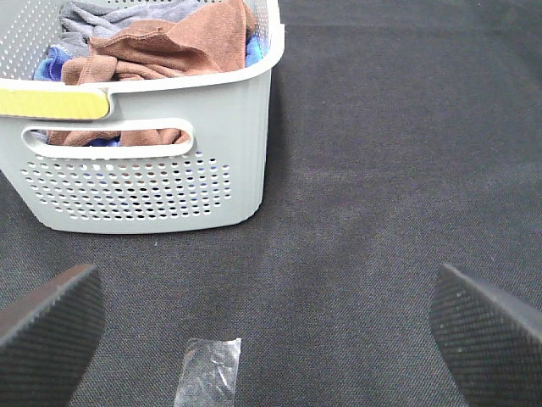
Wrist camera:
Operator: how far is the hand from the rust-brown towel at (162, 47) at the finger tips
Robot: 37.8 centimetres.
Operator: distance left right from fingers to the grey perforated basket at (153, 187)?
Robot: Left: 9.5 centimetres.
